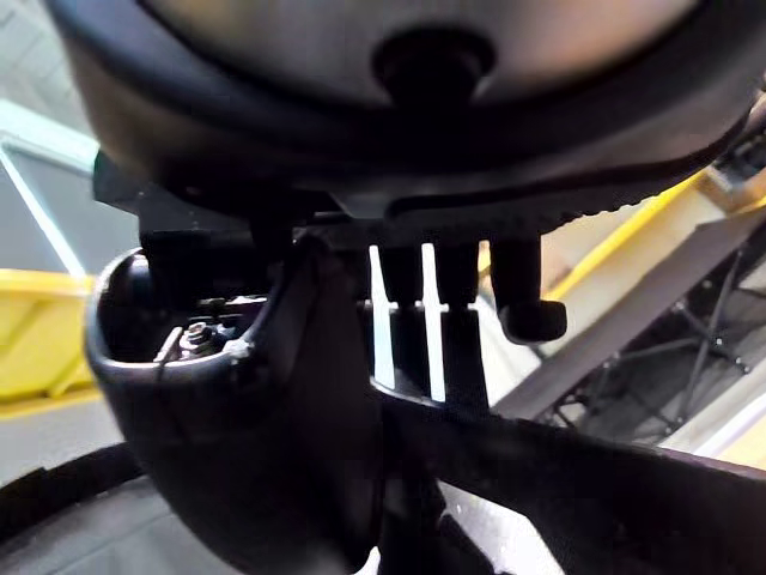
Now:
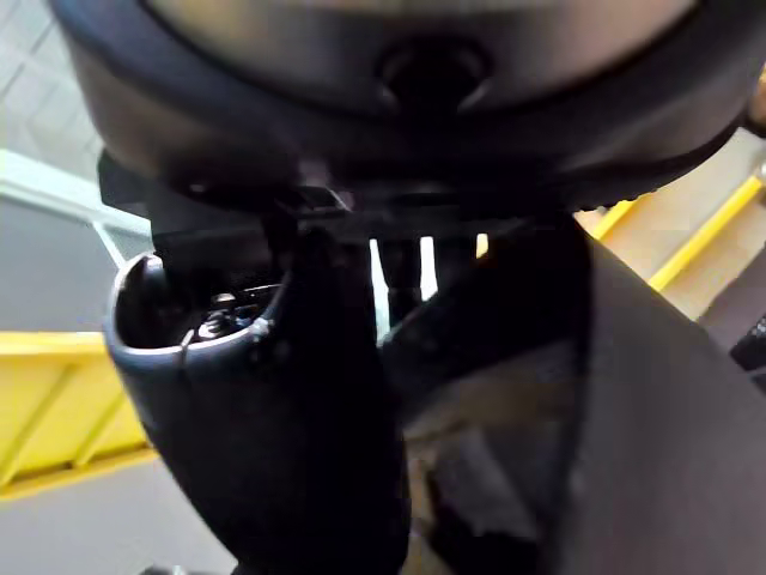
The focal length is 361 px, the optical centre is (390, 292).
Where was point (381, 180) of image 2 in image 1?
on the gripper
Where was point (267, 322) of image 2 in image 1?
moved
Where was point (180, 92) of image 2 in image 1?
on the gripper
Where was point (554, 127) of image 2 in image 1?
on the gripper
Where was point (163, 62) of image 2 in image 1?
on the gripper
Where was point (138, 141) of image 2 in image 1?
on the gripper
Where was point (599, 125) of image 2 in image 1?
on the gripper
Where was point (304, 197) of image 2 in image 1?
on the gripper
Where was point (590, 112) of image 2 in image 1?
on the gripper
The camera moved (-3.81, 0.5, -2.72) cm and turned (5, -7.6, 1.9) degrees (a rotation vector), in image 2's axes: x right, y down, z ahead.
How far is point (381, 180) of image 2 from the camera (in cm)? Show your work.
Match in image 1: it moves with the camera, so can't triangulate
Depth by eye ~ 5.8 cm
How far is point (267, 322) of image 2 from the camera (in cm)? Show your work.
Match in image 1: it moved, so can't triangulate
Depth by eye ~ 5.5 cm
